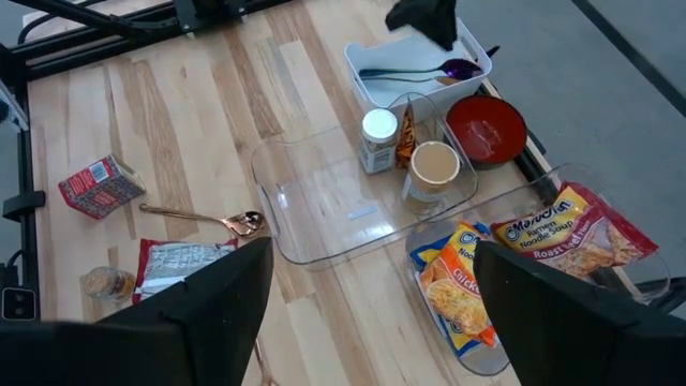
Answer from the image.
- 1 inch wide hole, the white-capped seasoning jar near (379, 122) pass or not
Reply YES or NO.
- NO
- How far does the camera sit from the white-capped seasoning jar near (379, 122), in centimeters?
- 45.1 centimeters
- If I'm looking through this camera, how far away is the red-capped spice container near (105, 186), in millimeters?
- 486 millimeters
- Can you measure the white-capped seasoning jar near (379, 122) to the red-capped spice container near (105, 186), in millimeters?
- 391 millimeters
